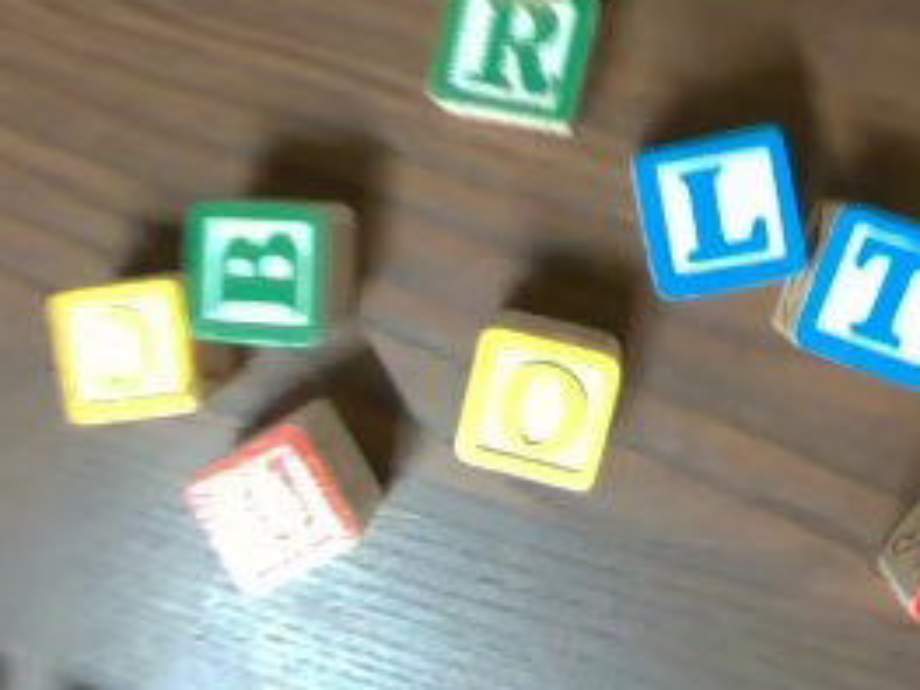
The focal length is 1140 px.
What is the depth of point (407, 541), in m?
0.28
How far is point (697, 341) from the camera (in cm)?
26.2
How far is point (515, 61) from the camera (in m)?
0.23
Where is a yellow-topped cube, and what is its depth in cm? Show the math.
Location: (547, 362)
Endpoints: (523, 479), (557, 322)
Span in pixels = √((557 - 523)² + (479 - 322)²) = 161 px
True span ≈ 3.4 cm
Distance from the camera = focal length × true span / span in pixels = 1140 × 3.4 / 161 = 24.1 cm
